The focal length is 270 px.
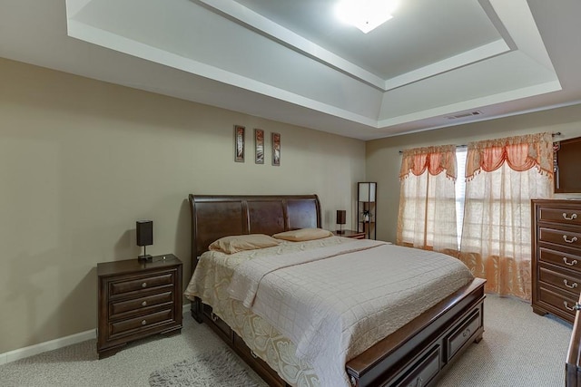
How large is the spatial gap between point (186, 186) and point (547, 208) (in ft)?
13.5

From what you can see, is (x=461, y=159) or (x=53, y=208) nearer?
(x=53, y=208)

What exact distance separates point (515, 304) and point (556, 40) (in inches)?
122

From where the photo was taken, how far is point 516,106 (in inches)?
133

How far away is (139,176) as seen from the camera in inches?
115

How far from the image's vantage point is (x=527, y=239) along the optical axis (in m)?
3.54

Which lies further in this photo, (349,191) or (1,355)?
(349,191)

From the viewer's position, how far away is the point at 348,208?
5.25m

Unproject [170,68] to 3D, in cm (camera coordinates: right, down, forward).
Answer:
(-108, -113, 244)

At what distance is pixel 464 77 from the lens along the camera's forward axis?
3287 mm

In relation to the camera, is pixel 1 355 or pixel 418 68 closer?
pixel 1 355

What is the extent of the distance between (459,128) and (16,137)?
17.5ft

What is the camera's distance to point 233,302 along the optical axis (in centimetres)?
231

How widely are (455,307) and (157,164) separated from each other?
320 centimetres

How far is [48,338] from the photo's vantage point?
245 cm

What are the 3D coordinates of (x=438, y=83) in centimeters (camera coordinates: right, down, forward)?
(192, -142, 351)

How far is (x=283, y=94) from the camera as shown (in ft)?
10.5

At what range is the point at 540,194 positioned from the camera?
3.43 m

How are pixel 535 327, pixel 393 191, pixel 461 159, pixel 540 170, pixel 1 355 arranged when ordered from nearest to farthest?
pixel 1 355 → pixel 535 327 → pixel 540 170 → pixel 461 159 → pixel 393 191

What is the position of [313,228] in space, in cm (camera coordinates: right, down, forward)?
(34, 52, 397)

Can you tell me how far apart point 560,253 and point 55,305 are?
5077 millimetres

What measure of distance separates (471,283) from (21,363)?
13.1 ft

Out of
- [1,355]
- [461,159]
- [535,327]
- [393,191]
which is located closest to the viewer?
[1,355]
